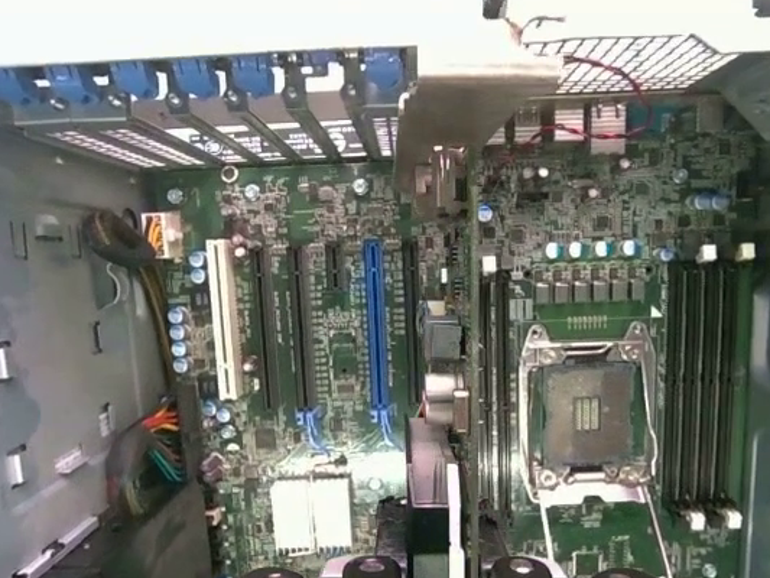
- Jaw opening for the CPU socket? I need it in centimetres. Digits only.
= 7.4
